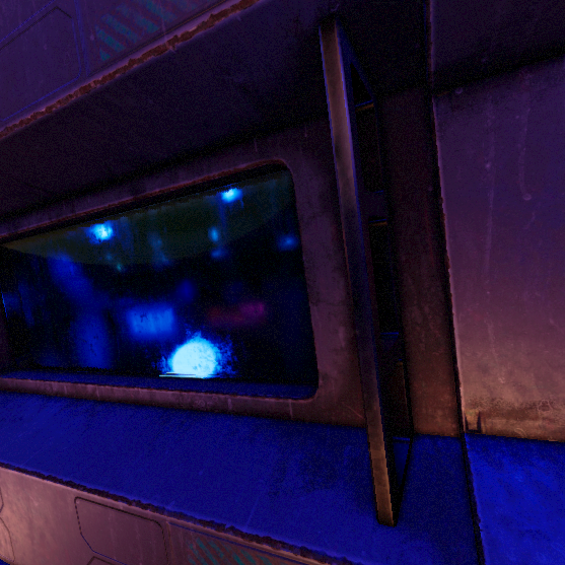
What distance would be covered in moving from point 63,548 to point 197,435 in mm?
908

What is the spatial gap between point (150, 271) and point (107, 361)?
0.86 metres

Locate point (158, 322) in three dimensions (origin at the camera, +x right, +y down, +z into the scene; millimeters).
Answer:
(-831, 265, 2150)

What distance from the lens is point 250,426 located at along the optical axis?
166cm

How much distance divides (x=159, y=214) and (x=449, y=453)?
1947mm

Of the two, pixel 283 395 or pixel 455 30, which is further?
pixel 283 395

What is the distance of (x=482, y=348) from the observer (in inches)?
45.4

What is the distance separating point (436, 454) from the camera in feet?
4.22

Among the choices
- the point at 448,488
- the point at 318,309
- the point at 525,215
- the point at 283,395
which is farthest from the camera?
the point at 283,395

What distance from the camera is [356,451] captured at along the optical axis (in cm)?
138

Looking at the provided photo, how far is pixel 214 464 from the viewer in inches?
58.5

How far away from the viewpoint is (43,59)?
126cm

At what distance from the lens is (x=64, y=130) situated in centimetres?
141

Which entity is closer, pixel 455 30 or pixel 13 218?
pixel 455 30

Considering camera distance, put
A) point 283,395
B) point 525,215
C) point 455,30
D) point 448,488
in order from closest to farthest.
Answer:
point 455,30
point 525,215
point 448,488
point 283,395

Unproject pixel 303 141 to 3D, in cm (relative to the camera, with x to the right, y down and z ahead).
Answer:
(9, -62, 143)

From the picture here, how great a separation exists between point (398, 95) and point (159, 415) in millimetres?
2026

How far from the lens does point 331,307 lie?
148cm

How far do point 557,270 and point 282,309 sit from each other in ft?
3.76

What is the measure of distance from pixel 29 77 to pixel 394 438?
2.11 m

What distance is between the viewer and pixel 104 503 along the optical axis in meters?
1.47

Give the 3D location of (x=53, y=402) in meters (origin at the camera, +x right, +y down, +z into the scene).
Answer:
(-1.70, 0.89, 2.36)
